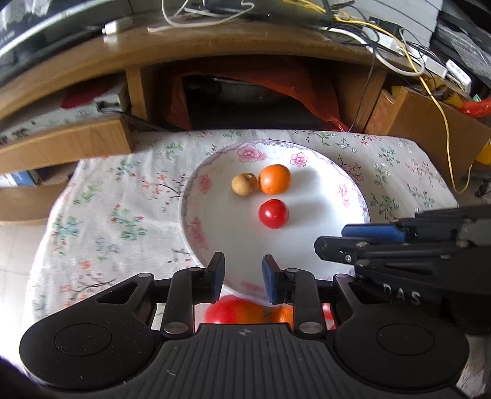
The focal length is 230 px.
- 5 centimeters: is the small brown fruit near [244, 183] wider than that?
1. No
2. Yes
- 1
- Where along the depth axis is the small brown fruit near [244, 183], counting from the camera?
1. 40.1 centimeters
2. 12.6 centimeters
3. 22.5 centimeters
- 3
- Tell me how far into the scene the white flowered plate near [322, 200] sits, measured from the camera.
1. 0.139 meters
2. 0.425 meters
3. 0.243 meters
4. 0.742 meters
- 3
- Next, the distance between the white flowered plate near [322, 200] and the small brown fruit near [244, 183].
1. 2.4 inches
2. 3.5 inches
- 2
